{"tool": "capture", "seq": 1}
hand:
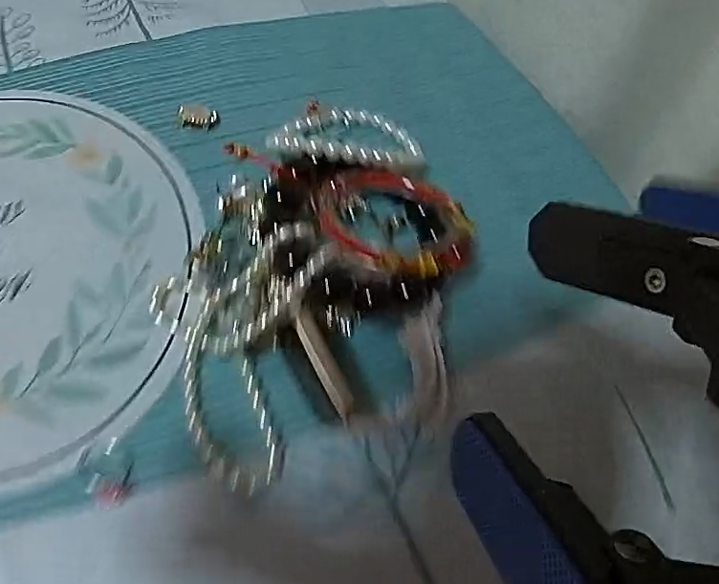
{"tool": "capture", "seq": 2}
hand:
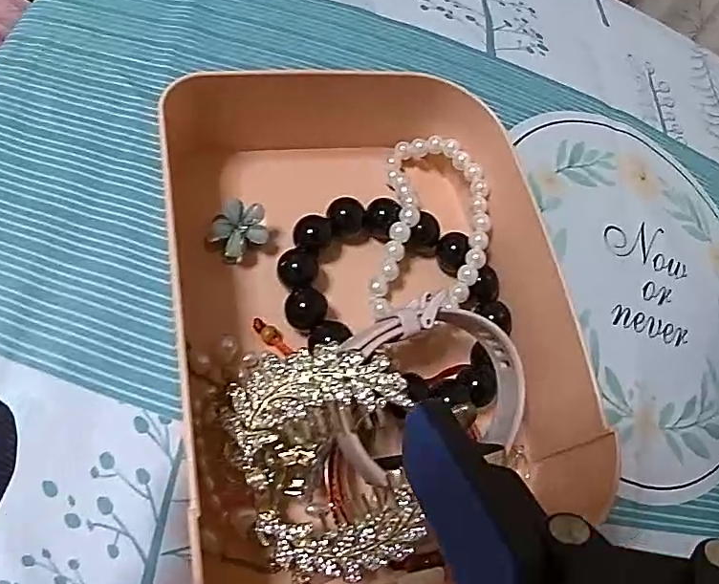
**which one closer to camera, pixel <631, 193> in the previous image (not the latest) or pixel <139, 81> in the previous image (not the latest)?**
Pixel <139, 81> in the previous image (not the latest) is closer to the camera.

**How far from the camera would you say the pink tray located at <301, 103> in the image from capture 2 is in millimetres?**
216 millimeters.

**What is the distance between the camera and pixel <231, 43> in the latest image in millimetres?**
Around 260 millimeters.

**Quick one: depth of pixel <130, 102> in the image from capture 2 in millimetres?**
230 millimeters from the camera.

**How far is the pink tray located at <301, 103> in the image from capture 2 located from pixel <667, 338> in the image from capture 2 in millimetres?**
Approximately 205 millimeters.

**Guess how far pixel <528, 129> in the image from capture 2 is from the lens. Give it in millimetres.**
Roughly 290 millimeters.

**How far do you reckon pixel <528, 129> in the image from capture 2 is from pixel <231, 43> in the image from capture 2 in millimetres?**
Around 156 millimeters, point to point.

